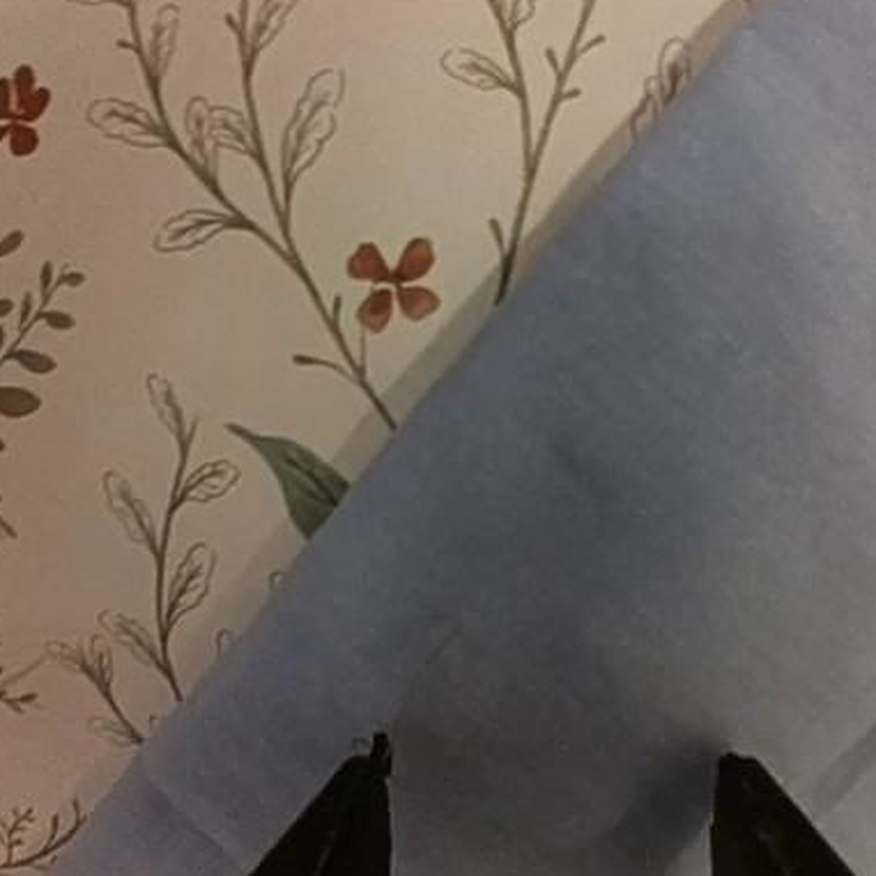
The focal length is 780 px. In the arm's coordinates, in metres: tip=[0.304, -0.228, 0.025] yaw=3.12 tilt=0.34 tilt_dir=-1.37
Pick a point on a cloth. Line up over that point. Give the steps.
Cloth: at (838, 401)
Spot straight below the gripper: (557, 741)
Offset right in the image ≈ 0.037 m
Offset up in the image ≈ 0.050 m
Image right, in the arm's axes = (cos(yaw), sin(yaw)) = (cos(3.12), sin(3.12)) = (-1.000, 0.022)
Image up, in the arm's axes = (-sin(yaw), cos(yaw)) = (-0.022, -1.000)
Move = offset right * image right + offset up * image up = 0.037 * (-1.000, 0.022) + 0.050 * (-0.022, -1.000) = (-0.038, -0.049) m
Target = tip + move = (0.304, -0.228) + (-0.038, -0.049) = (0.266, -0.277) m
Length of the move = sqrt((-0.038)^2 + (-0.049)^2) = 0.062 m
Lined up to begin with (within 0.02 m)? 0.062 >= 0.02, so no
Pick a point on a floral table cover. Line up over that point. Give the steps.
Floral table cover: at (198, 143)
Spot straight below the gripper: (557, 741)
Offset right in the image ≈ -0.055 m
Offset up in the image ≈ 0.088 m
Image right, in the arm's axes = (cos(yaw), sin(yaw)) = (cos(3.12), sin(3.12)) = (-1.000, 0.022)
Image up, in the arm's axes = (-sin(yaw), cos(yaw)) = (-0.022, -1.000)
Move = offset right * image right + offset up * image up = -0.055 * (-1.000, 0.022) + 0.088 * (-0.022, -1.000) = (0.053, -0.089) m
Target = tip + move = (0.304, -0.228) + (0.053, -0.089) = (0.357, -0.317) m
Length of the move = sqrt(0.053^2 + (-0.089)^2) = 0.104 m
Lined up to begin with (within 0.02 m)? 0.104 >= 0.02, so no
